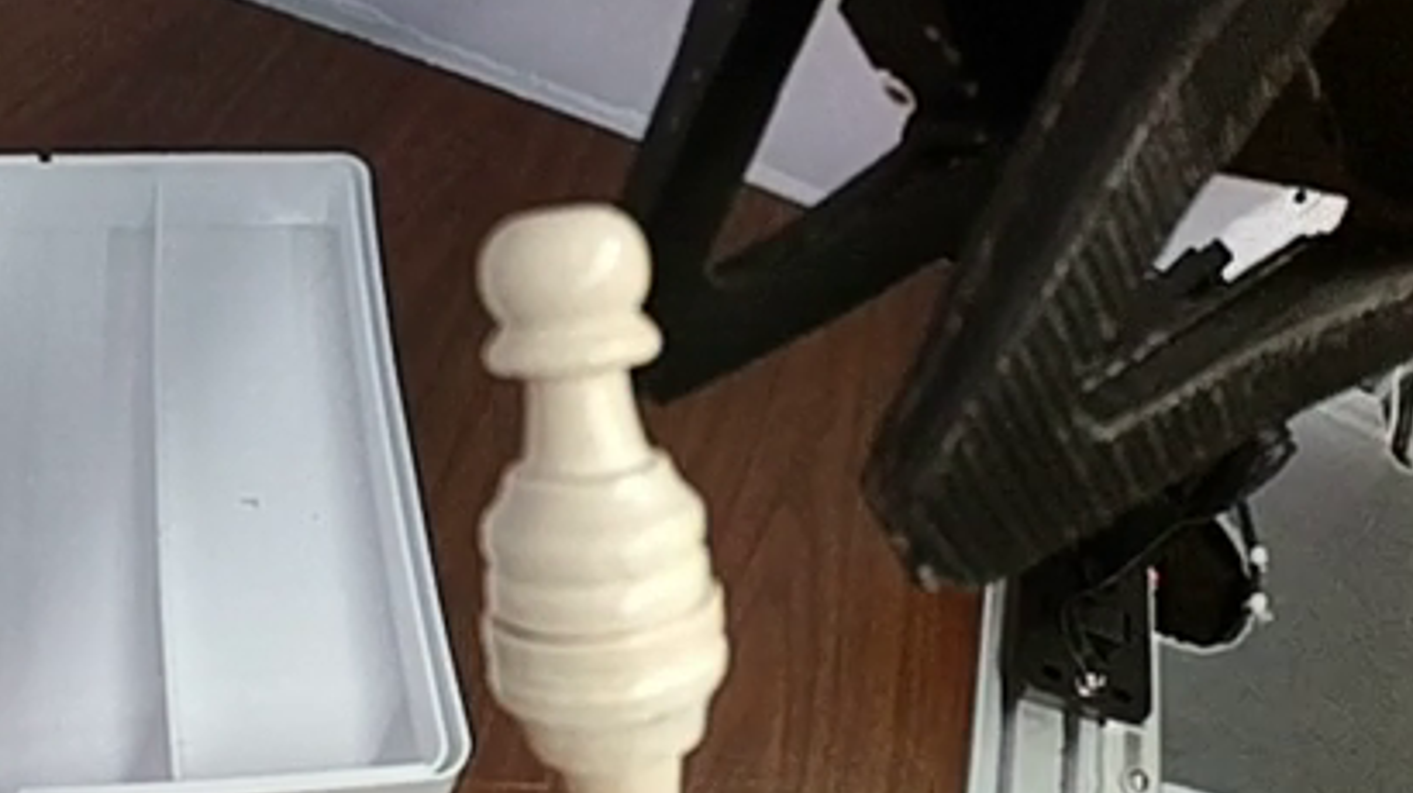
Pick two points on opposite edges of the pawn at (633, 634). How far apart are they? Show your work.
True size ≈ 1.6 cm
Endpoints: (484, 642), (721, 630)
Size in pixels = √((721 - 484)² + (642 - 630)²) = 237 px
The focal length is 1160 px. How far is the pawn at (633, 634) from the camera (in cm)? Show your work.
Distance = focal length × true size / size in pixels = 1160 × 1.6 / 237 = 7.8 cm
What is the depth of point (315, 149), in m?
0.538
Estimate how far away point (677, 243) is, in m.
0.125
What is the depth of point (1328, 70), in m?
0.093
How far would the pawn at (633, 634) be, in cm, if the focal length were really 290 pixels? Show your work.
Distance = focal length × true size / size in pixels = 290 × 1.6 / 237 = 2.0 cm
